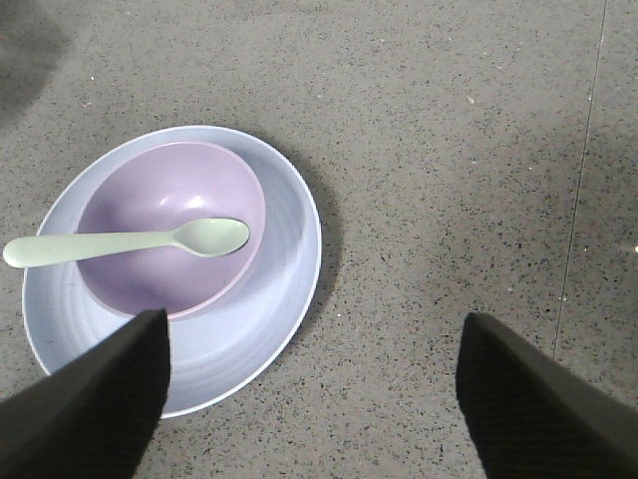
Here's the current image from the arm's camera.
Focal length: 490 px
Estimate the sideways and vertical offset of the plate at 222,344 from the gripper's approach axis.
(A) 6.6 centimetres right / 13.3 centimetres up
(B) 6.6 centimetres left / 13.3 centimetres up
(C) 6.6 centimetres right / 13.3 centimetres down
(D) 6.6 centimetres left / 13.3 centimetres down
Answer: (D)
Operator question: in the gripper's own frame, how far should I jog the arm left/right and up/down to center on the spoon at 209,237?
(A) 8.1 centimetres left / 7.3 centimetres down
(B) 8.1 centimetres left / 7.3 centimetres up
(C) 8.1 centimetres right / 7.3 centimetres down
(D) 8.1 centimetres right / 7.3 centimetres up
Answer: (A)
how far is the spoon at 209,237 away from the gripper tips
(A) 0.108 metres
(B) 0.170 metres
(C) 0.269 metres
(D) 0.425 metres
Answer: (C)
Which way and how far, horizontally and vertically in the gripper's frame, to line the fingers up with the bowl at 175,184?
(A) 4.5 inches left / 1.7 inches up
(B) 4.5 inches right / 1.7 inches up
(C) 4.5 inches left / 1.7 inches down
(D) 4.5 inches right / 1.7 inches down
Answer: (C)
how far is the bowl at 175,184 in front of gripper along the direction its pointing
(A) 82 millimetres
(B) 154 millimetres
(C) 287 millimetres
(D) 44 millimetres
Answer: (C)
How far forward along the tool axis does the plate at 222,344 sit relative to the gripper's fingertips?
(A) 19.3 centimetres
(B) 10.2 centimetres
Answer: (A)
